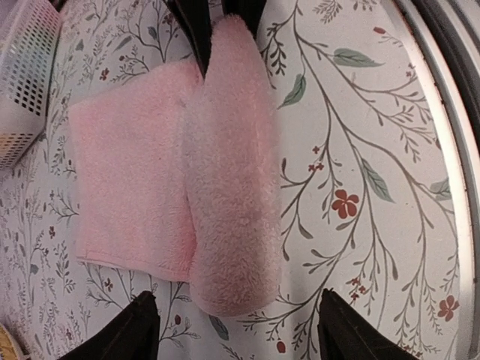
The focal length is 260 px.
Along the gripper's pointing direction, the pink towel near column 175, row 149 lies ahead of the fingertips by 0.097 m.
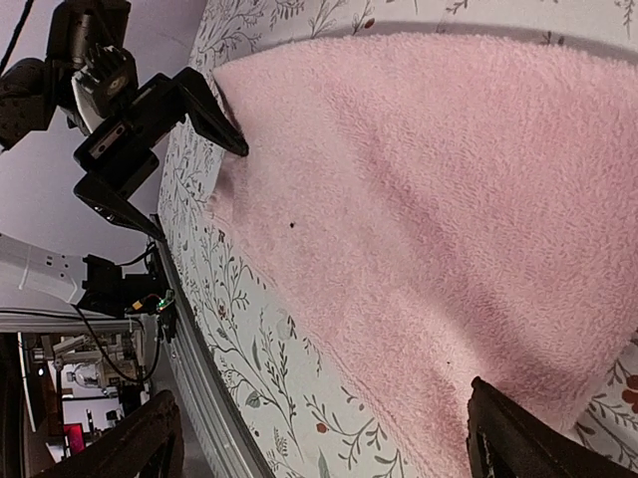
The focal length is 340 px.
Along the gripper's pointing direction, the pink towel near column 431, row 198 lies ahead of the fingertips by 0.053 m.
